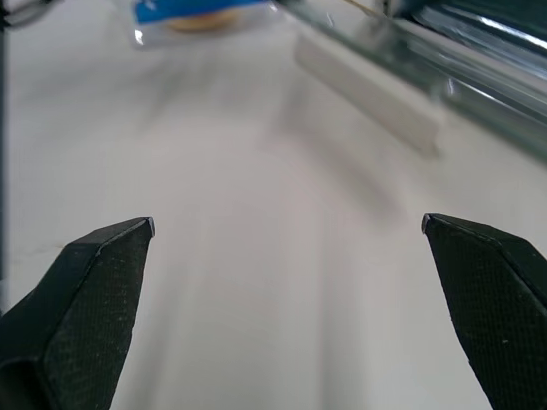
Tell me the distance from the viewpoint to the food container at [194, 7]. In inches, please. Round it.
15 inches

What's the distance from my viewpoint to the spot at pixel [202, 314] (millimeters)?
199 millimeters

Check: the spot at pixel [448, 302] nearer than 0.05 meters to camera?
no

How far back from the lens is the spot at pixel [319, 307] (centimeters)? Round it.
20 centimeters

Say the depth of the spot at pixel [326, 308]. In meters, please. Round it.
0.20 meters

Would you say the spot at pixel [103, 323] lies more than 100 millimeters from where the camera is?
no

